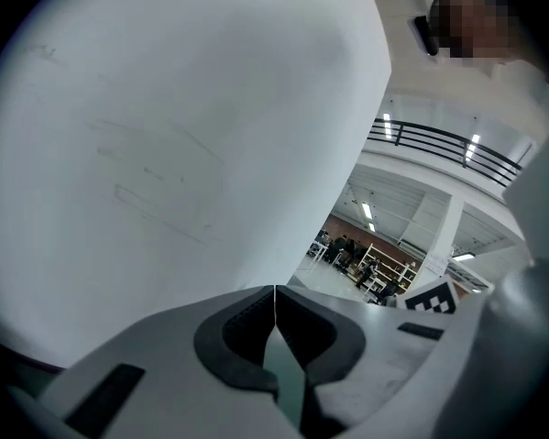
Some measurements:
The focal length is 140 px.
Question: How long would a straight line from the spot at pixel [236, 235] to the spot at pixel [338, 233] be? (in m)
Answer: 6.171

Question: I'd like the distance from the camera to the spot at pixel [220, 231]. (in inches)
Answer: 10.9

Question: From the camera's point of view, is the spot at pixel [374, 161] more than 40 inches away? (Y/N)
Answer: Y

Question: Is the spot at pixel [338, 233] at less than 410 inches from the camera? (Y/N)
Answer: Y

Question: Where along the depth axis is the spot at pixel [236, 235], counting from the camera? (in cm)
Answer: 30.7

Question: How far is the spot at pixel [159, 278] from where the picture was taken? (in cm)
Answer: 22.8

